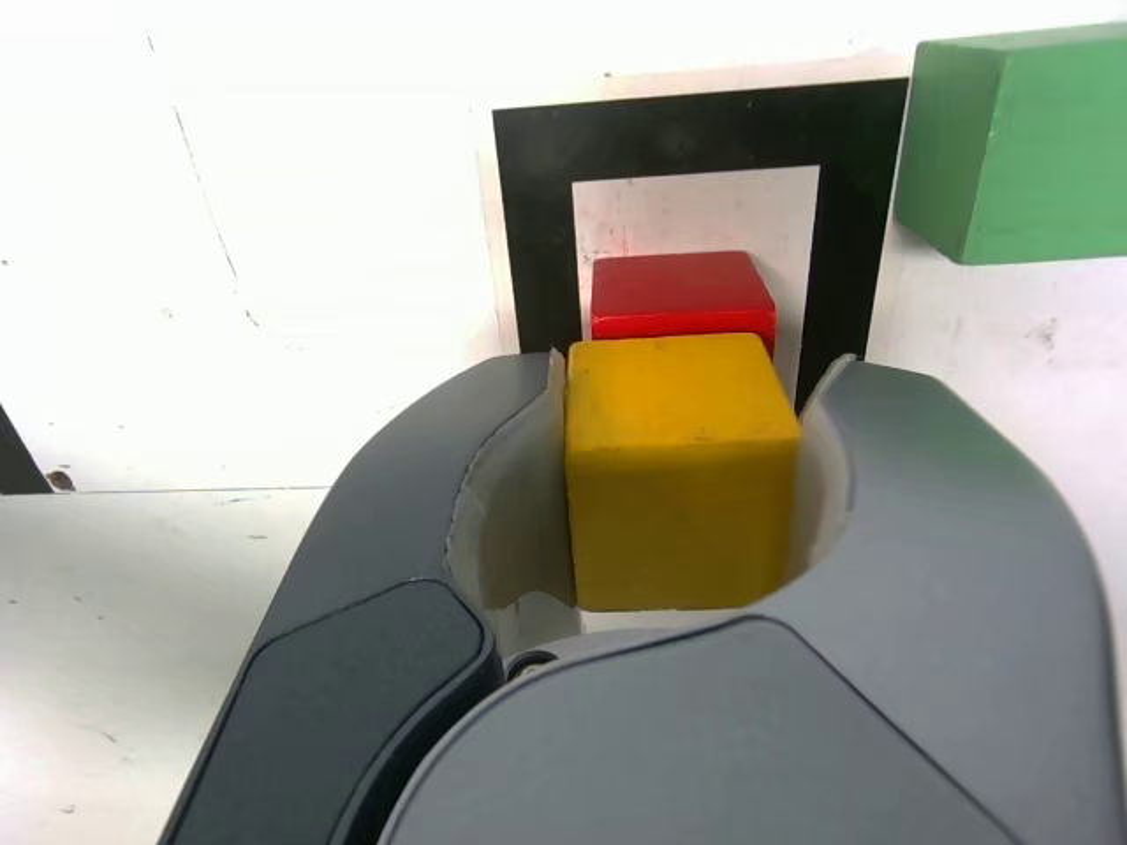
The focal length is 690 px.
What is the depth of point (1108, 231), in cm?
13.3
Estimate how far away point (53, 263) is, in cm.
19.3
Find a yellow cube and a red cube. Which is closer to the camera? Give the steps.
Yellow cube: pixel (677, 467), depth ≈ 11.4 cm
Red cube: pixel (680, 296), depth ≈ 15.5 cm
Comparison: 11.4 < 15.5
Closer to the camera: yellow cube
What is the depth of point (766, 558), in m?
0.12
